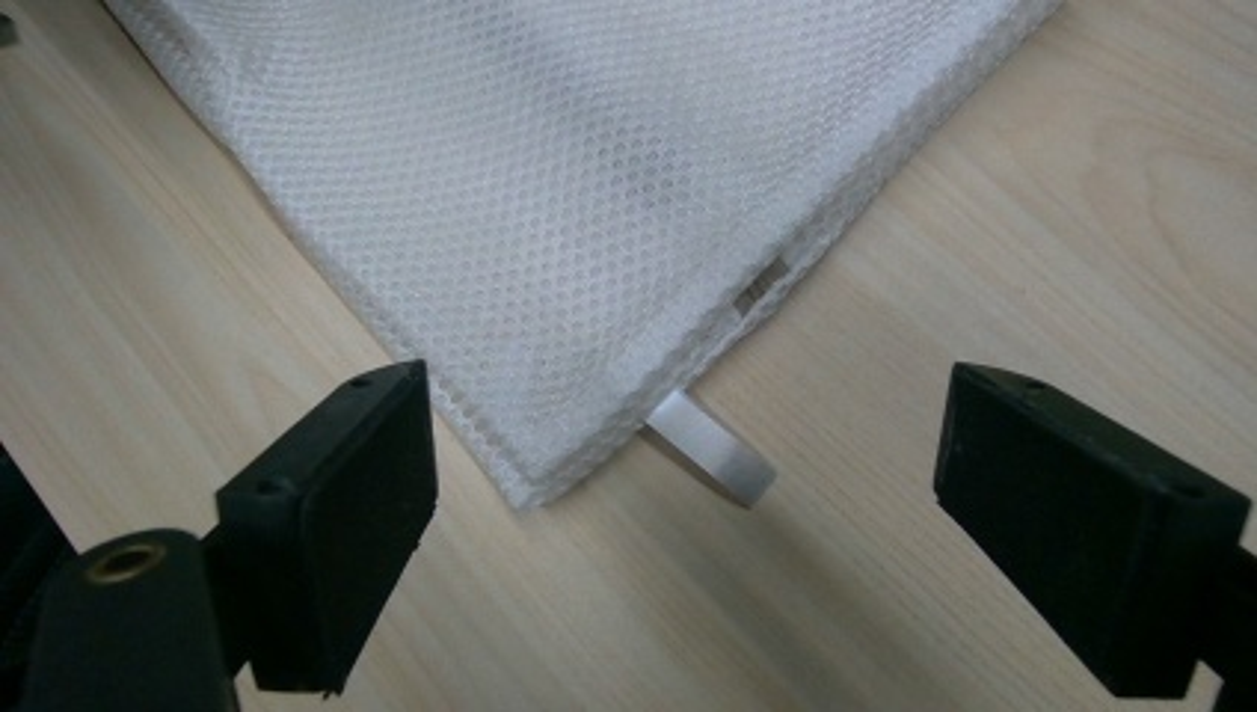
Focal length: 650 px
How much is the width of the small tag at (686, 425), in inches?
0.4 inches
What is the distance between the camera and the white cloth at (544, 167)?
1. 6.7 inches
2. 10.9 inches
1.
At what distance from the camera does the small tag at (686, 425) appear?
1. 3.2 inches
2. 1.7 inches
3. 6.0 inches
3.
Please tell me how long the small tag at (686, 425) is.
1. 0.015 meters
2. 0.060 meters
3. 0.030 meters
3.
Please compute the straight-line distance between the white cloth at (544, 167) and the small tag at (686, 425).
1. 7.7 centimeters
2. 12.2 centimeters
1.
